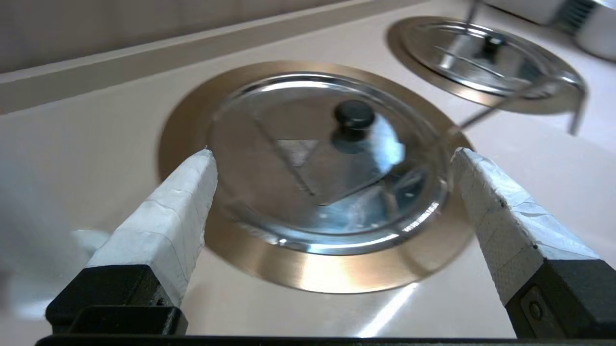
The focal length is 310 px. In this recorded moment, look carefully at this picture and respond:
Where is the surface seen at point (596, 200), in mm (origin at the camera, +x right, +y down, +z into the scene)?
(276, 22, 297)

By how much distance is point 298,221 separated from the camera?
9.43 inches

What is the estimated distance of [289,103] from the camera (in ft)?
1.128

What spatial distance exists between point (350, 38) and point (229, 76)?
21.7 centimetres

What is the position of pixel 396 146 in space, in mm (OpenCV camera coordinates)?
(88, -30, 313)

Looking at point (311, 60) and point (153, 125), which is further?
point (311, 60)

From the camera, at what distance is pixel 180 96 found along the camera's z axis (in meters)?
0.334

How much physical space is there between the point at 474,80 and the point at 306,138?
0.277m

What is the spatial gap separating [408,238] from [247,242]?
0.121 meters

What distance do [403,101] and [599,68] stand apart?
40.5cm

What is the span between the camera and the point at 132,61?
1.077 feet

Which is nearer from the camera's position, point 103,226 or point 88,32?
point 103,226

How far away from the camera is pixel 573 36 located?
61.2 cm

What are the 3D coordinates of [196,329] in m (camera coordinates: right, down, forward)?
(-0.067, 0.091, 0.185)

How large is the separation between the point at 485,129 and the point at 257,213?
285 millimetres

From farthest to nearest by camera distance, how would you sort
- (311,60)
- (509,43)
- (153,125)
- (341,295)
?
1. (509,43)
2. (311,60)
3. (153,125)
4. (341,295)

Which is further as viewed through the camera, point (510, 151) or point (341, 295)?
point (510, 151)

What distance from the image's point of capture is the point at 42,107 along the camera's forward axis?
298 millimetres

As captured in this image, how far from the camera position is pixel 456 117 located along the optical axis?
0.373 m

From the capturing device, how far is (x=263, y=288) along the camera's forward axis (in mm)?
206

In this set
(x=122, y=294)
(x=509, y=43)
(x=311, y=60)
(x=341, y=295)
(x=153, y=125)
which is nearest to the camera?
(x=122, y=294)

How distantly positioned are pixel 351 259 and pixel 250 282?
7.1 centimetres

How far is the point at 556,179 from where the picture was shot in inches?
12.34
